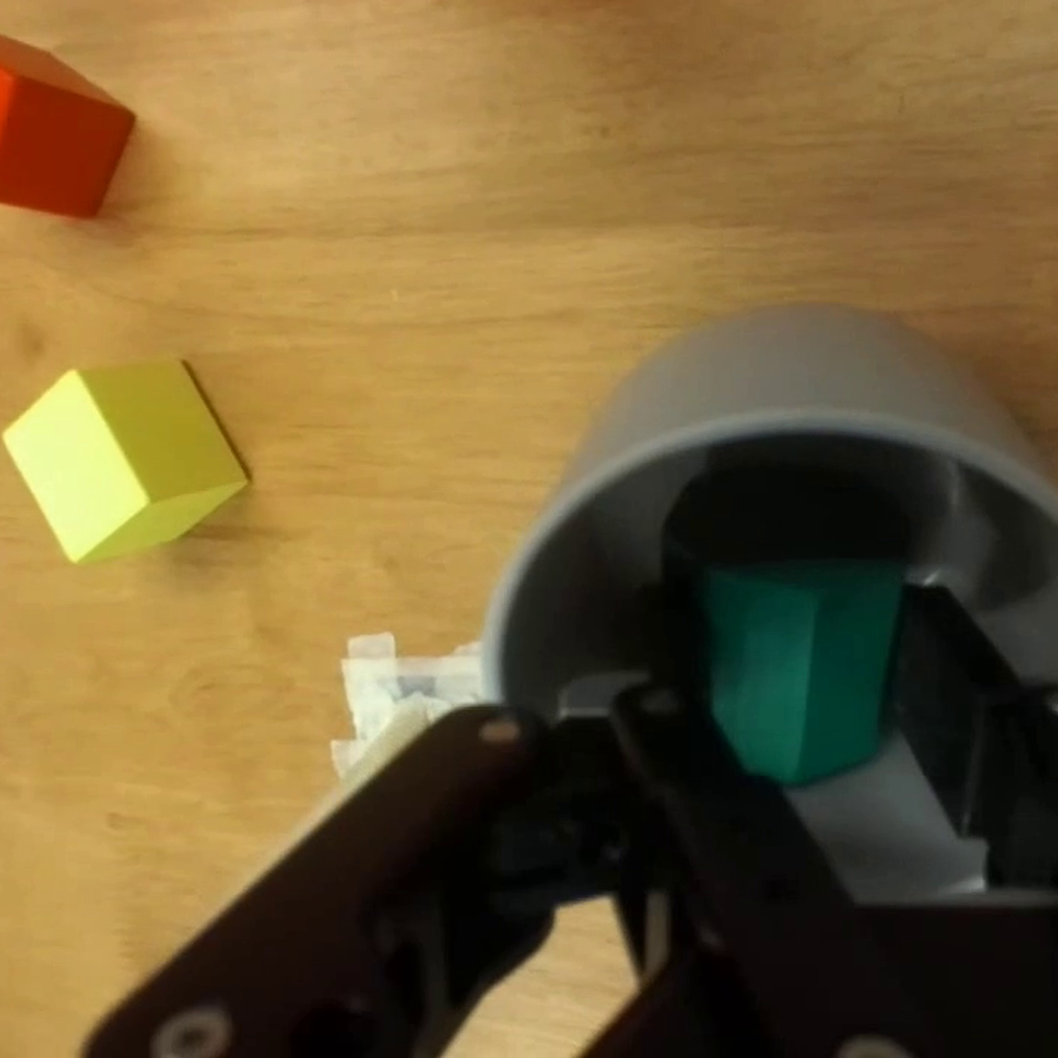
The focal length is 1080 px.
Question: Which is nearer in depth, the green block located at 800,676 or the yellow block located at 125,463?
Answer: The green block

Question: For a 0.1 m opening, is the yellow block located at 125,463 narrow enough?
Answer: Yes

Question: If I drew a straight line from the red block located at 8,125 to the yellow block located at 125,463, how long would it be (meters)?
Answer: 0.074 m

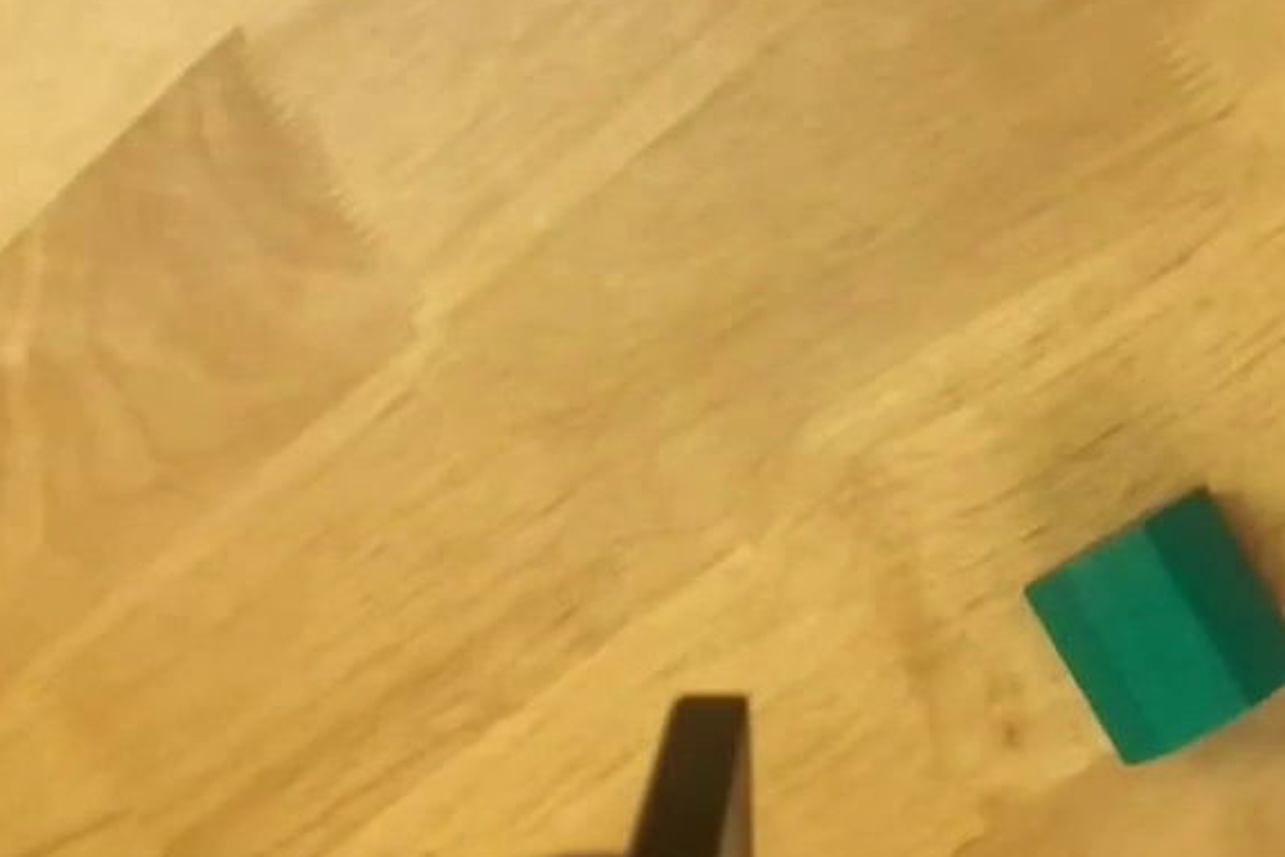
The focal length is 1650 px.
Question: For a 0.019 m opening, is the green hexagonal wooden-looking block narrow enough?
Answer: No

